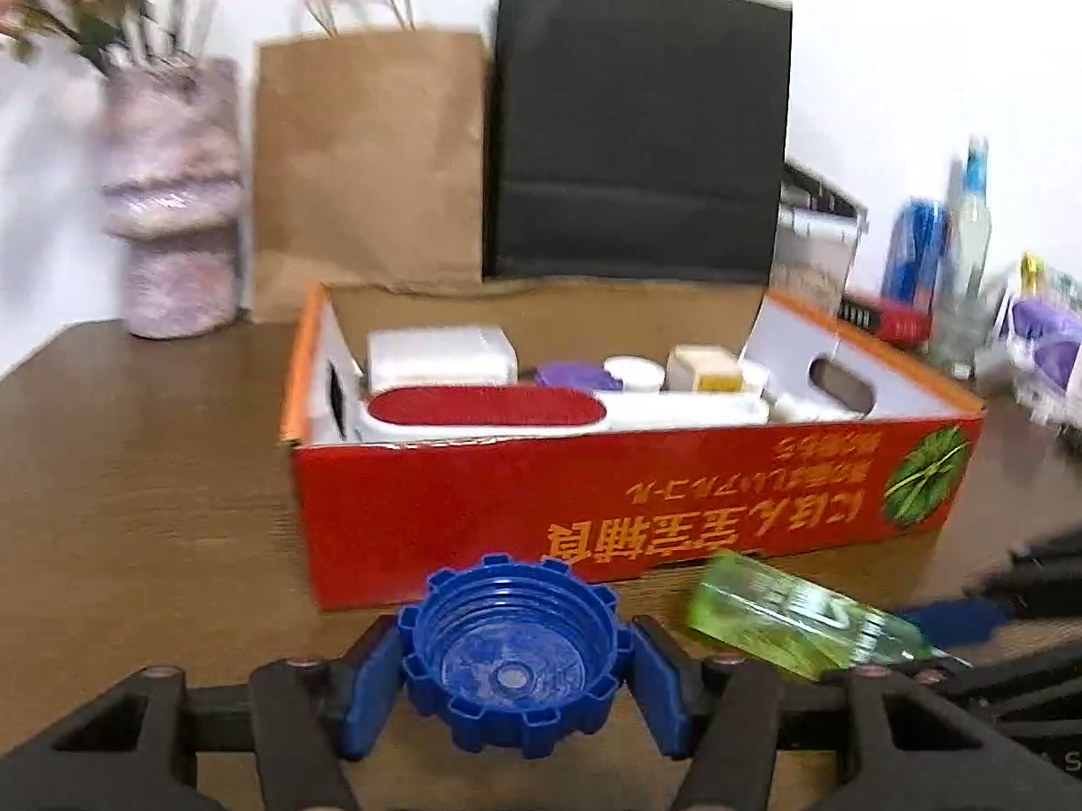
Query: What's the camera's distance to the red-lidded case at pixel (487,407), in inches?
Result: 13.5 in
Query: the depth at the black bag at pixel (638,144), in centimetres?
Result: 50.4 cm
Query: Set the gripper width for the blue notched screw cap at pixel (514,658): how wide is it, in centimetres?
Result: 4.7 cm
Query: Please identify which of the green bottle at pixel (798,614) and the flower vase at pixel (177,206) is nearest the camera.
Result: The green bottle
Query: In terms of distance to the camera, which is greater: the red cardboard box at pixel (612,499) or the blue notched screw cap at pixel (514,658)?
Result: The red cardboard box
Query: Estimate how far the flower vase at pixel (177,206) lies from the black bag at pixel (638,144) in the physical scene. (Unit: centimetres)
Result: 38.5 cm
